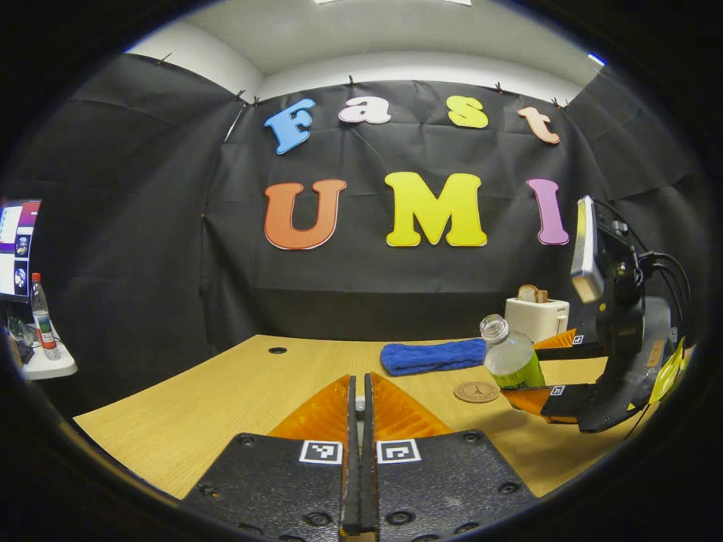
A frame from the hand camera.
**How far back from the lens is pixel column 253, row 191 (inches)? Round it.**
34 inches

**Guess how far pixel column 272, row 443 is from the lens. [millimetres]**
60 millimetres

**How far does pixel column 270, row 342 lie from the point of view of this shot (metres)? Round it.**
0.69 metres

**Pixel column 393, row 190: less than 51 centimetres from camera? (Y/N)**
N

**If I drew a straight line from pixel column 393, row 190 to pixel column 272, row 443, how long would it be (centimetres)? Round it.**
83 centimetres

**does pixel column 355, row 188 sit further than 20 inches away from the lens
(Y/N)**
Y

